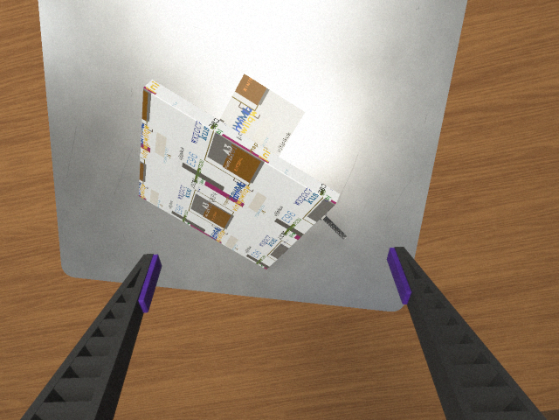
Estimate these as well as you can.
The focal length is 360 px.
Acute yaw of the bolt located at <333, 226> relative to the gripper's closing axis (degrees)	46
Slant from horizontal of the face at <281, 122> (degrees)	0
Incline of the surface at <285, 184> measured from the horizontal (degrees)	41
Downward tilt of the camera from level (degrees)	74
